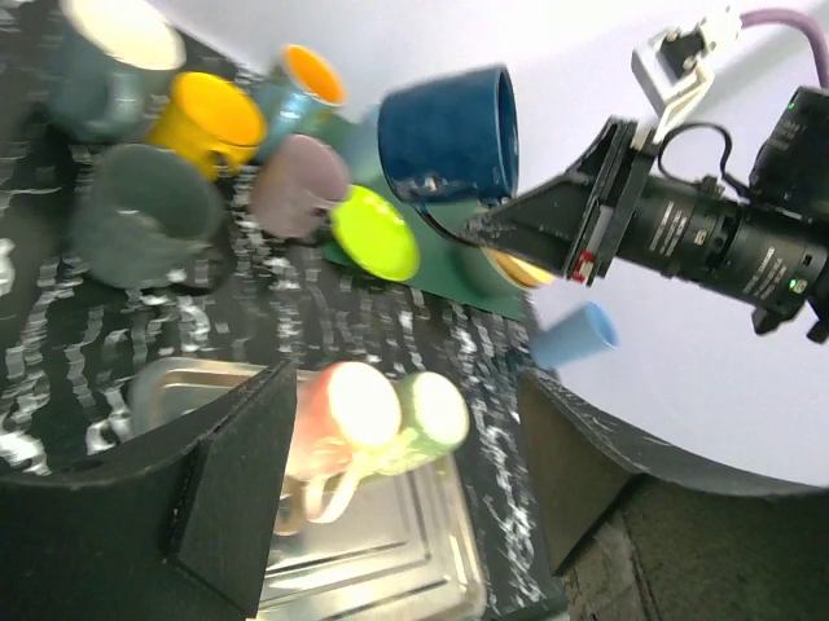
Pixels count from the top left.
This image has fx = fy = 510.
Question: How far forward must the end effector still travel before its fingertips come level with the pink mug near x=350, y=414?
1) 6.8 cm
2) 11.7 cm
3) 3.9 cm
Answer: 2)

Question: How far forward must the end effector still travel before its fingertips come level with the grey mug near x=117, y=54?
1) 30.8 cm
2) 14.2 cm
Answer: 1)

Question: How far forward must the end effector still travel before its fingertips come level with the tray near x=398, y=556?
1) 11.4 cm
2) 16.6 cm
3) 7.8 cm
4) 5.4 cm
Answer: 4)

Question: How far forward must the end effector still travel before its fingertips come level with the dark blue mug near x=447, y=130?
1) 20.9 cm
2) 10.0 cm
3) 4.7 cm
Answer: 1)

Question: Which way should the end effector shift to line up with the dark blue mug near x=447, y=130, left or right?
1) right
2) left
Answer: 1)

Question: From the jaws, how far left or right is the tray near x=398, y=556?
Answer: 1.6 cm left

